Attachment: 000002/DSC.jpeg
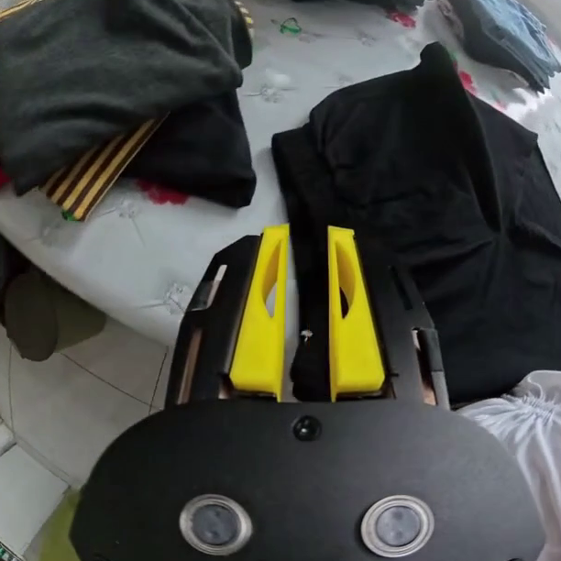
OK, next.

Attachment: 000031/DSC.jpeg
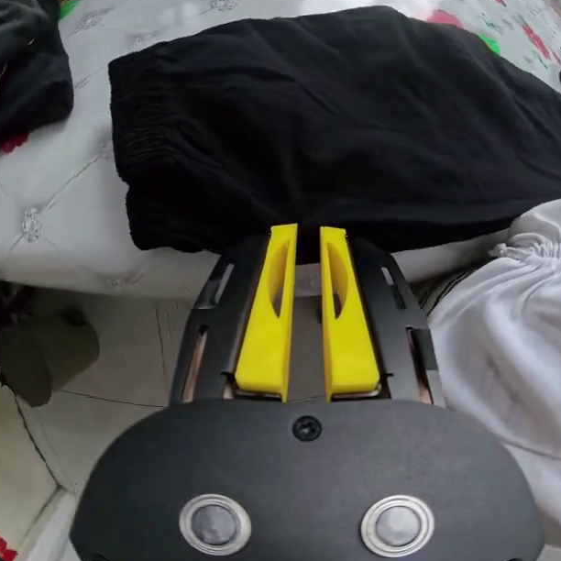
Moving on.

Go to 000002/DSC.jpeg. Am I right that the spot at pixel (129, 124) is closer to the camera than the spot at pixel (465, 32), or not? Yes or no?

Yes.

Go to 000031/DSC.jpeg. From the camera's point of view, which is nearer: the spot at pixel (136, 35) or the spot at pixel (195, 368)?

The spot at pixel (195, 368).

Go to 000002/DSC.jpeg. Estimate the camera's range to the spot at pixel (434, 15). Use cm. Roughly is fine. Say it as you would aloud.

Thirty-three centimetres.

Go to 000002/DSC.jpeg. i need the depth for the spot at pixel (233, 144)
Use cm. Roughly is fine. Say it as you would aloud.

Twenty-five centimetres.

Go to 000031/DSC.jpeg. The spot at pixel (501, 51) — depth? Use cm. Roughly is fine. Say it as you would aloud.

Twenty-five centimetres.

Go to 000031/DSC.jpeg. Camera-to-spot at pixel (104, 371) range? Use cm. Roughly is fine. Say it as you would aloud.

One hundred two centimetres.

